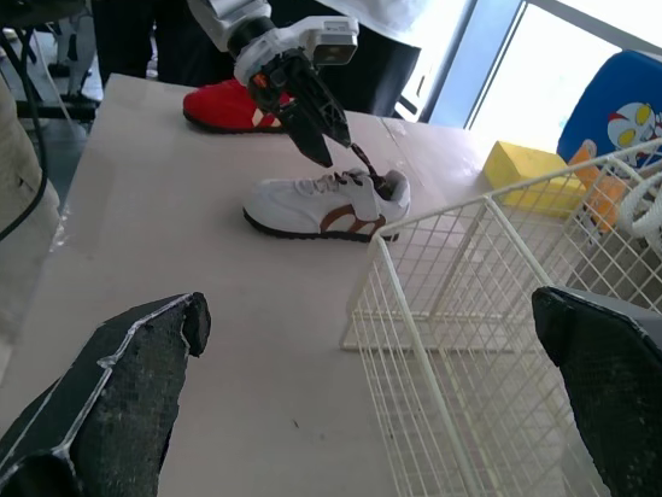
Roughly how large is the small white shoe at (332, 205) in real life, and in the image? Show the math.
Physical size ~ 15.8 cm
Edge pixels: (245, 205), (409, 205)
Size in pixels = 409 - 245 = 164 px
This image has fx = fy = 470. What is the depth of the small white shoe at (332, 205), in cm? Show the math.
Distance = focal length * physical size / size in pixels = 470 * 15.8 / 164 = 45.3 cm
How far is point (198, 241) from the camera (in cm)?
42.1
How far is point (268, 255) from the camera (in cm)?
43.0
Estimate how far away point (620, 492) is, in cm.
7.5
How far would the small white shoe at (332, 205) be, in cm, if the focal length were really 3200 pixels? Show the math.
Distance = focal length * physical size / size in pixels = 3200 * 15.8 / 164 = 308.3 cm
